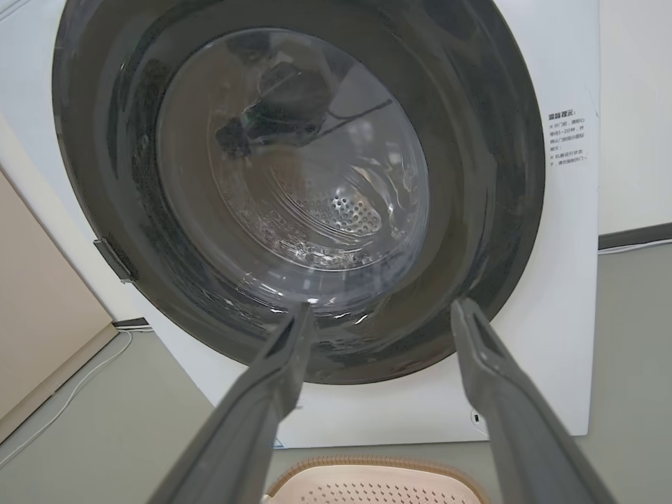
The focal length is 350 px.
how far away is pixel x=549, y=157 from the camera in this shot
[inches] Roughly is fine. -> 11 inches
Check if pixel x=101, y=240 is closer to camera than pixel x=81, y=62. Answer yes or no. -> no
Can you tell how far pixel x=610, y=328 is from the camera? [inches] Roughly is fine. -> 22 inches
